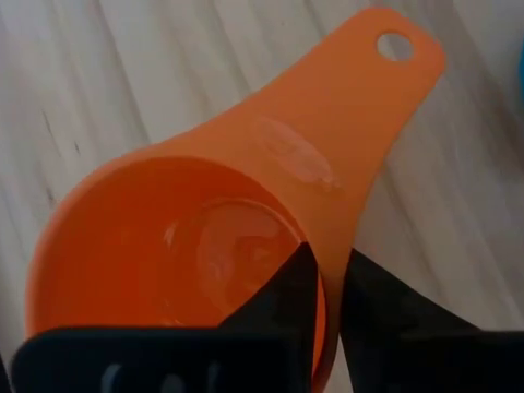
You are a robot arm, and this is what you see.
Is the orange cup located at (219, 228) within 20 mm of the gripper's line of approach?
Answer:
no
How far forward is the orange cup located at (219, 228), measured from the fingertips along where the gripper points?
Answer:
Along the tool axis, the orange cup located at (219, 228) sits beyond the tool tip by 2.1 cm.
